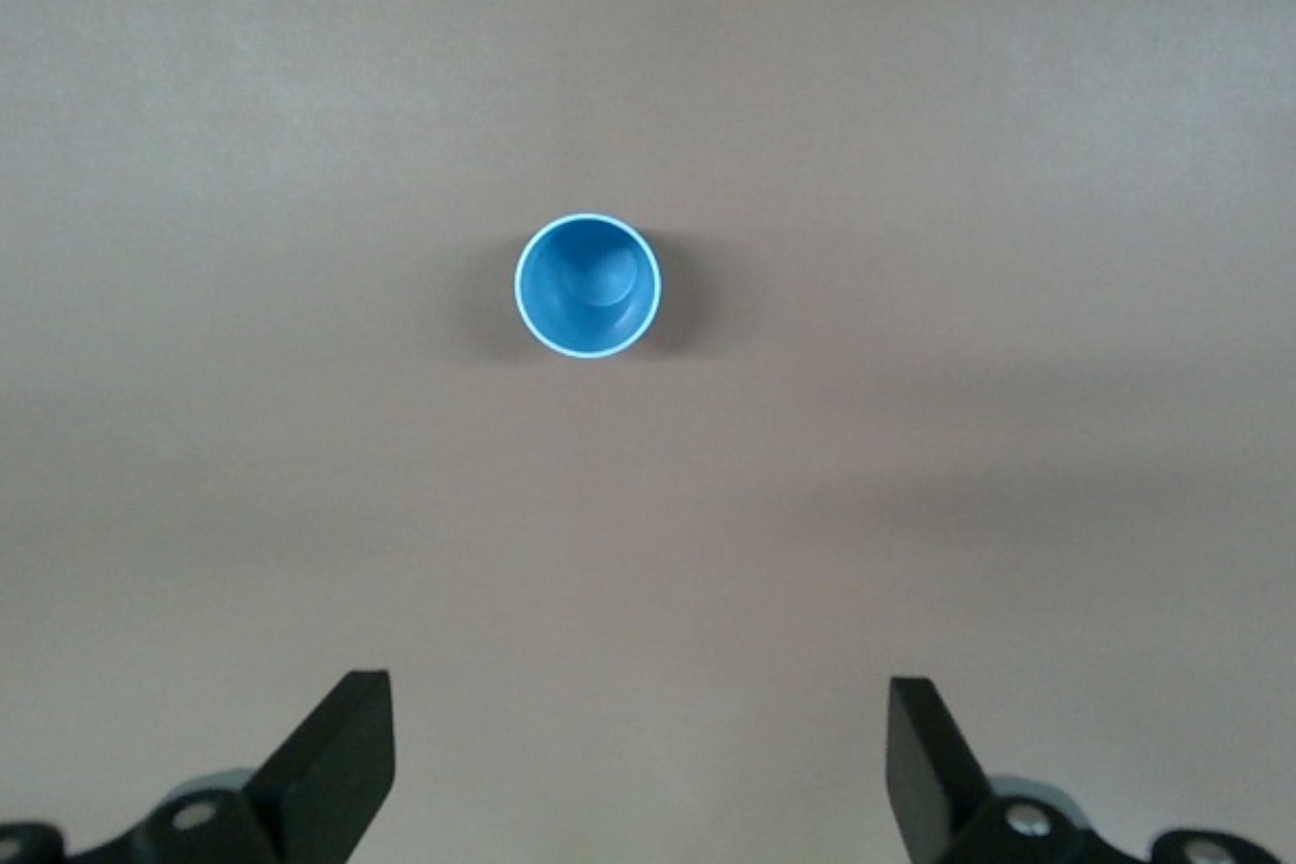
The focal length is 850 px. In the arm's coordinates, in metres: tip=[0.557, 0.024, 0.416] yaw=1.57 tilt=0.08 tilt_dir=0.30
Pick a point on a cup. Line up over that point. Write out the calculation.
Cup: at (590, 269)
Where the gripper would land: (666, 356)
Error right in the picture ≈ -0.049 m
Error up in the picture ≈ 0.060 m
Picture right, in the arm's axes = (cos(yaw), sin(yaw)) = (cos(1.57), sin(1.57)) = (0.001, 1.000)
Picture up, in the arm's axes = (-sin(yaw), cos(yaw)) = (-1.000, 0.001)
Move = error right * picture right + error up * picture up = -0.049 * (0.001, 1.000) + 0.060 * (-1.000, 0.001) = (-0.060, -0.049) m
Goal = tip + move = (0.557, 0.024) + (-0.060, -0.049) = (0.497, -0.025) m
Length of the move = sqrt((-0.060)^2 + (-0.049)^2) = 0.077 m
Lined up before the move (within 0.02 m)? 0.077 >= 0.02, so no
